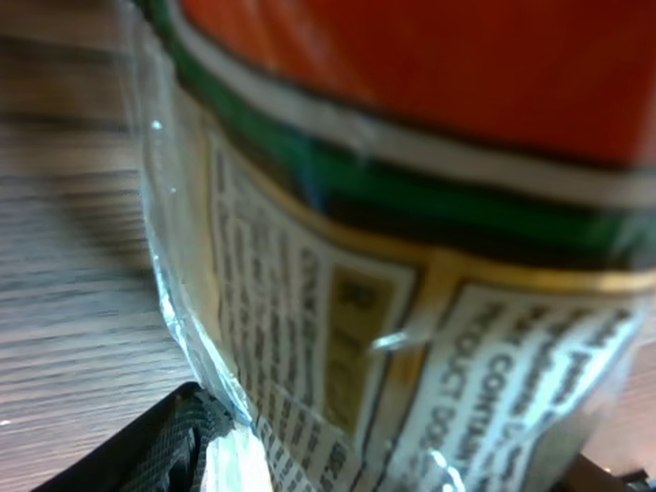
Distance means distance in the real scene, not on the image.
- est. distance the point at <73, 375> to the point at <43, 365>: 0.007 m
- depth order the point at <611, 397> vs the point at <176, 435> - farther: The point at <611, 397>
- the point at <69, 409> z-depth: 0.104 m
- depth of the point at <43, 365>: 0.091 m
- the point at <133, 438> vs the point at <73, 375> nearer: The point at <133, 438>
